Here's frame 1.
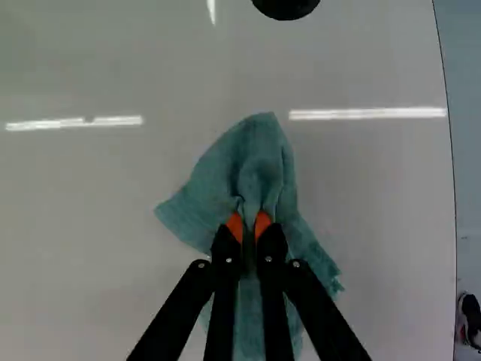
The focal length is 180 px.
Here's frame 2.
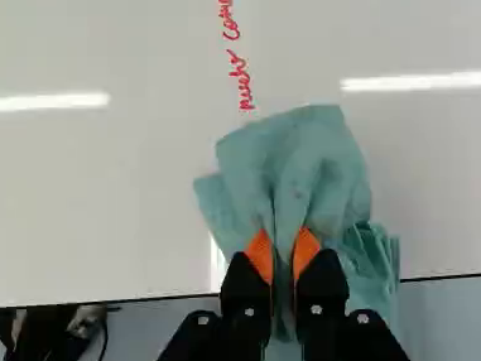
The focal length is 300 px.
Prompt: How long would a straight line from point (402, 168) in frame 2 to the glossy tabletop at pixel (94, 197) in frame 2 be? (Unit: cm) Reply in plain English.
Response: roughly 25.2cm

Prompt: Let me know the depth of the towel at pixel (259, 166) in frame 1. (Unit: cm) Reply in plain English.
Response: Somewhere near 16.0cm.

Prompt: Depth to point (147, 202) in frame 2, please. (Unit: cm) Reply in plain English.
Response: Approximately 25.6cm.

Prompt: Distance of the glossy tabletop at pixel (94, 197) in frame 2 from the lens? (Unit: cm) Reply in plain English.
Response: That's 26.1cm.

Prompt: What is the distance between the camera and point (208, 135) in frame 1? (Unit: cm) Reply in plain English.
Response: About 21.1cm from the camera.

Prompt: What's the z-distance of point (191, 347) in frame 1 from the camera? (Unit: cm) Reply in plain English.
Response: Estimated at 20.6cm.

